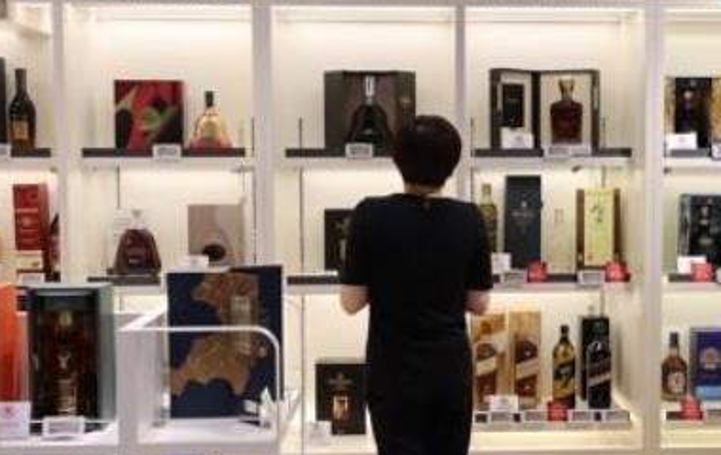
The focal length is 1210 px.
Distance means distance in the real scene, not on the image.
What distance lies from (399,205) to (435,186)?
0.38 ft

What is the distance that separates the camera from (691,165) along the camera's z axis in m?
4.53

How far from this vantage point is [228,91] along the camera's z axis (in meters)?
4.89

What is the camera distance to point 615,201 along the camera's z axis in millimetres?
4727

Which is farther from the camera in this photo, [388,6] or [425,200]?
[388,6]

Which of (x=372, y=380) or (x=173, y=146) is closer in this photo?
(x=372, y=380)

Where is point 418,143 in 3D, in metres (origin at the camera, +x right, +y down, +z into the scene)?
(0.15, -0.22, 3.15)

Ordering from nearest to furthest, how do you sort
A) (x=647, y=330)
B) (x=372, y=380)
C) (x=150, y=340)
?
1. (x=150, y=340)
2. (x=372, y=380)
3. (x=647, y=330)

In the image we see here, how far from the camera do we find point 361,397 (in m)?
4.67

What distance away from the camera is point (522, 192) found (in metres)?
4.68

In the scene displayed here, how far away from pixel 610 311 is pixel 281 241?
1.38m

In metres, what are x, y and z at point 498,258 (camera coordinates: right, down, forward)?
(0.52, 0.12, 4.57)

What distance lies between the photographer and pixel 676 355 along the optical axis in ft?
15.6

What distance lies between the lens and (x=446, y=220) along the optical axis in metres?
3.19

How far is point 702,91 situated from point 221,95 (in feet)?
6.25

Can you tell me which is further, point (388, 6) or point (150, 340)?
point (388, 6)

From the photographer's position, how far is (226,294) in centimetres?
257

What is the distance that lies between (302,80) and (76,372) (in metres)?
2.55

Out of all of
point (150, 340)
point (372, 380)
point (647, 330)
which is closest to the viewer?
point (150, 340)

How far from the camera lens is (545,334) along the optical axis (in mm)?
4898

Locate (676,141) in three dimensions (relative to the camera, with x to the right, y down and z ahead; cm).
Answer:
(120, -33, 455)

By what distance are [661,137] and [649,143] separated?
5 centimetres

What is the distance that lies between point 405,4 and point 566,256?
1.20 m
